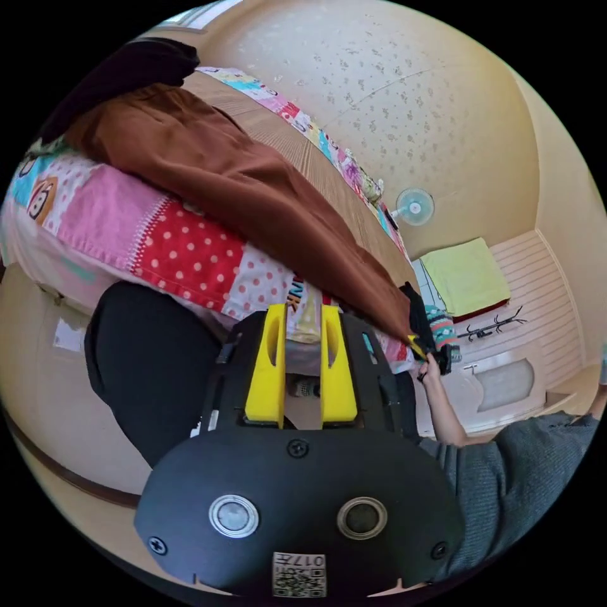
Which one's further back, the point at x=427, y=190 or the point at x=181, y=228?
The point at x=427, y=190
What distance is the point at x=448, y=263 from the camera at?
Approximately 170.6 centimeters
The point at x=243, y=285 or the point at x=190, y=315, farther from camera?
The point at x=243, y=285
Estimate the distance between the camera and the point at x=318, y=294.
Approximately 27.4 centimeters
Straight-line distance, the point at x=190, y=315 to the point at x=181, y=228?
Approximately 8.1 centimeters
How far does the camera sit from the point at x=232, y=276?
Approximately 16.8 centimeters
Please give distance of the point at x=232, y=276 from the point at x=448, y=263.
Approximately 241.7 centimeters
